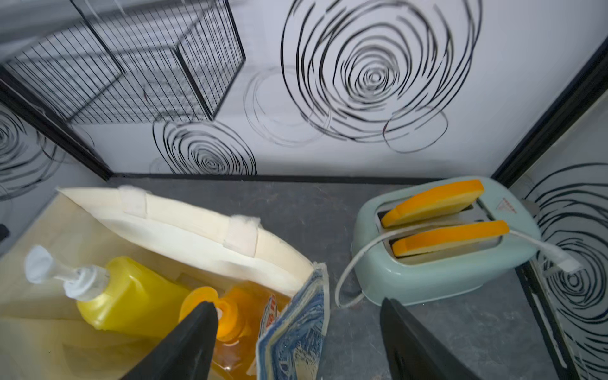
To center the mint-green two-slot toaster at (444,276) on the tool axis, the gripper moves 18.2 centimeters to the right and 12.2 centimeters down.
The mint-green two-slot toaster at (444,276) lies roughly 25.6 centimeters from the fingertips.
